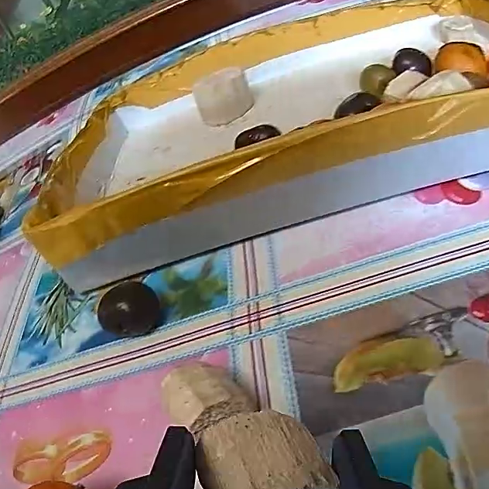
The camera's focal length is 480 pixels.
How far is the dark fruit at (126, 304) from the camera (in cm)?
20.1
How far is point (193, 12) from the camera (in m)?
0.946
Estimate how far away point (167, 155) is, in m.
0.305
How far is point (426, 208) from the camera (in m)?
0.190
